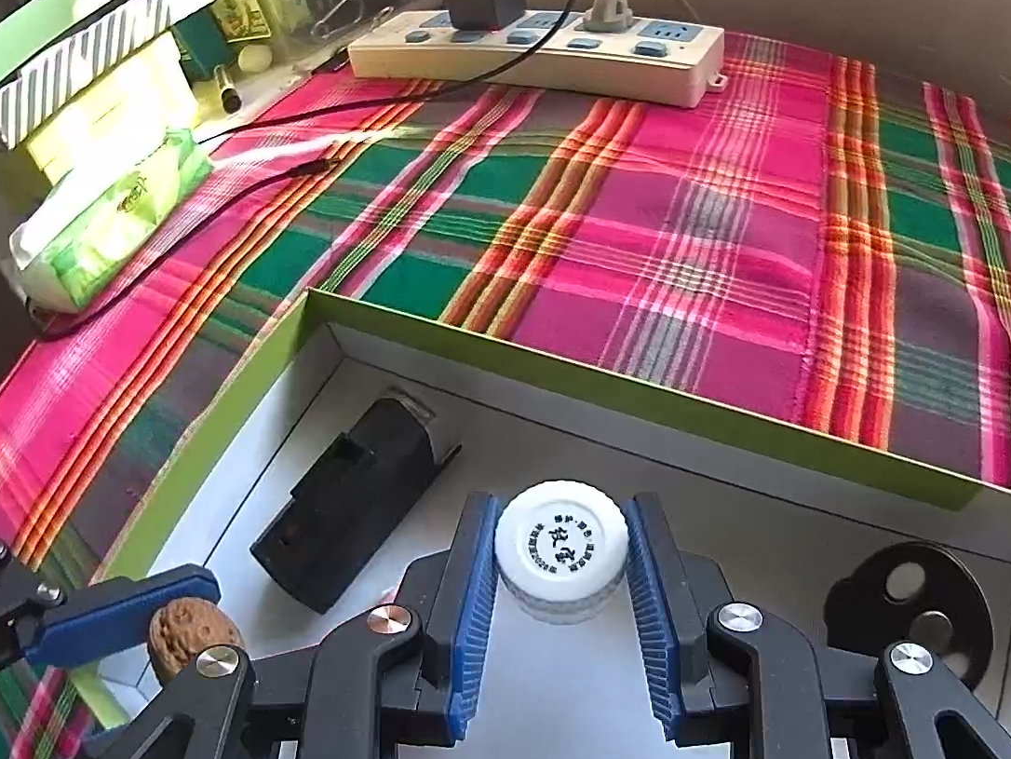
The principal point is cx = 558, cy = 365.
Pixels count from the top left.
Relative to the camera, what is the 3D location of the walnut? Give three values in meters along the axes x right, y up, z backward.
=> (-0.084, -0.061, -0.101)
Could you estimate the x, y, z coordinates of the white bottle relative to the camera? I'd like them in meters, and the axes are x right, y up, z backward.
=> (0.001, -0.036, -0.107)
